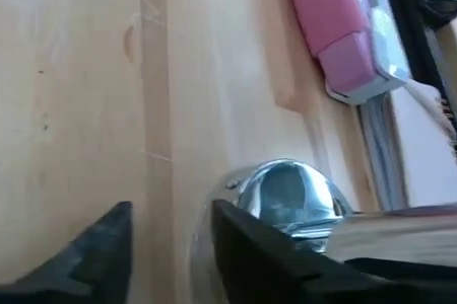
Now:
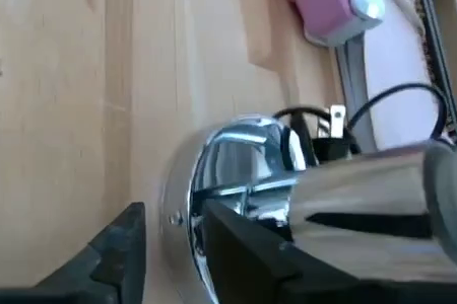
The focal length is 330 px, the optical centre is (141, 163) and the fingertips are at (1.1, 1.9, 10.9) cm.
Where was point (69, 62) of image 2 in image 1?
[111, 112]
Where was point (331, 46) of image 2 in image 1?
[353, 103]
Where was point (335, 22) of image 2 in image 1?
[357, 80]
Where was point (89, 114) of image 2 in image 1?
[132, 162]
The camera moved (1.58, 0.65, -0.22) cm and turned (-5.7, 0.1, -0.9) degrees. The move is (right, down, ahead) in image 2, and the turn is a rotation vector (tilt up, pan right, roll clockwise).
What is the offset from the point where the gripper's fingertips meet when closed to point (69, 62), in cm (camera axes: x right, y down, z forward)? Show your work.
Match in image 1: (111, 112)
Lens distortion: small
Corrected for the turn = (111, 112) rotated by (5.7, -0.1, 0.9) degrees = (111, 77)
Disparity in x = 111 - 69 = 42 px
Pixels from centre = 111 - 141 = -30 px
Depth = (focal length · move right - pixels from centre · move ahead) / disparity = (330 · 1.58 - (-30) · (-0.22)) / 42 = (521.4 - 6.6) / 42 = 514.8 / 42 = 12.3 cm
Right of the camera = (x - centre x) · depth / focal length = (69 - 141) · 12.3 / 330 = -2.7 cm
Down from the camera = (y - centre y) · depth / focal length = (62 - 163) · 12.3 / 330 = -3.8 cm
From the fingertips = (right, down, depth) - fingertips = (-2.7, -3.8, 12.3) - (1.1, 1.9, 10.9) = (-3.8, -5.7, 1.4) cm
Between the fingers? no
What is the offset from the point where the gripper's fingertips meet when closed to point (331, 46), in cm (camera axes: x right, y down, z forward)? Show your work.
Match in image 1: (353, 103)
Lens distortion: small
Corrected for the turn = (353, 103) rotated by (5.7, -0.1, 0.9) degrees = (358, 72)
Disparity in x = 358 - 331 = 27 px
Pixels from centre = 358 - 141 = 217 px
Depth = (focal length · move right - pixels from centre · move ahead) / disparity = (330 · 1.58 - 217 · (-0.22)) / 27 = (521.4 - (-47.74)) / 27 = 569.14 / 27 = 21.1 cm
Right of the camera ≈ 12.3 cm
Down from the camera ≈ -7.6 cm
From the fingertips = (right, down, depth) - fingertips = (12.3, -7.6, 21.1) - (1.1, 1.9, 10.9) = (11.2, -9.5, 10.2) cm
Between the fingers? no
